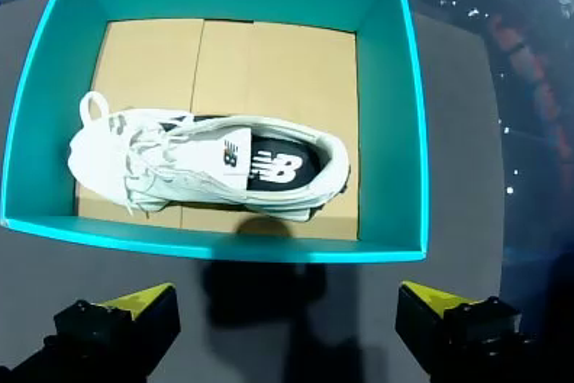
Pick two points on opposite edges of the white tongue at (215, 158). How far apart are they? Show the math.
Real span ≈ 6.3 cm
Edge pixels: (176, 158), (250, 158)
Span in pixels = 250 - 176 = 74 px
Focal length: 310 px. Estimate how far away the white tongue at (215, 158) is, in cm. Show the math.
Depth = focal length * real span / span in pixels = 310 * 6.3 / 74 = 26.4 cm
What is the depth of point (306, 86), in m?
0.374
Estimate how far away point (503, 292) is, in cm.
40.1
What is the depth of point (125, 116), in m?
0.277
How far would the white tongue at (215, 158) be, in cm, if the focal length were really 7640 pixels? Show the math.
Depth = focal length * real span / span in pixels = 7640 * 6.3 / 74 = 650.4 cm
